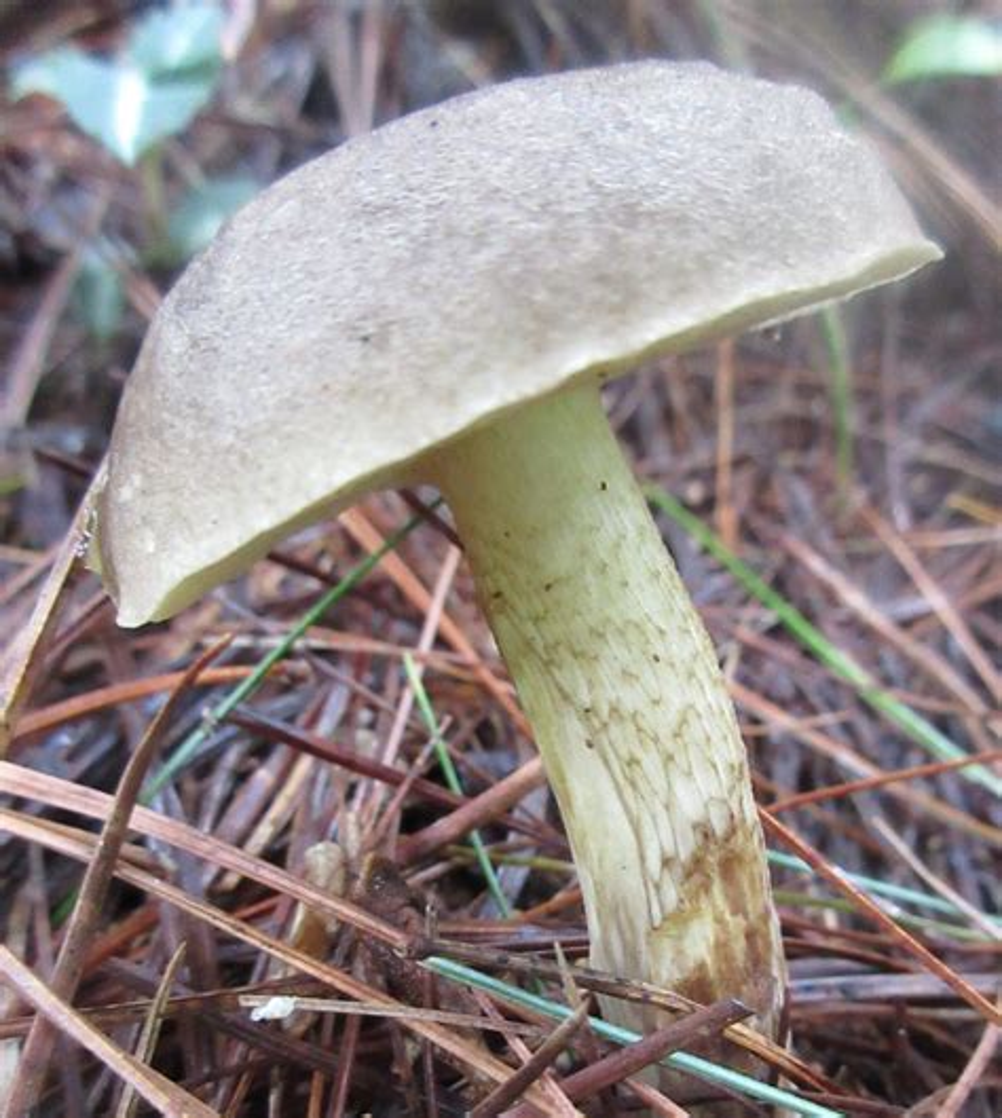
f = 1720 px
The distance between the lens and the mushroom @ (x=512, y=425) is five inches.
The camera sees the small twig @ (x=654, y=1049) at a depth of five inches.
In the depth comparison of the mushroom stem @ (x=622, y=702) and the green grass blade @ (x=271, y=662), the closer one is the mushroom stem.
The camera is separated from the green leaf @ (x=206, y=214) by nine inches.
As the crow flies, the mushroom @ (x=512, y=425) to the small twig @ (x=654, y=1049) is two inches.
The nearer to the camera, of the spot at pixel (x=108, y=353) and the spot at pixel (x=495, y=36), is the spot at pixel (x=108, y=353).
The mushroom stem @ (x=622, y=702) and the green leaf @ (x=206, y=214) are five inches apart.
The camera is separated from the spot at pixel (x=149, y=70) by eight inches.
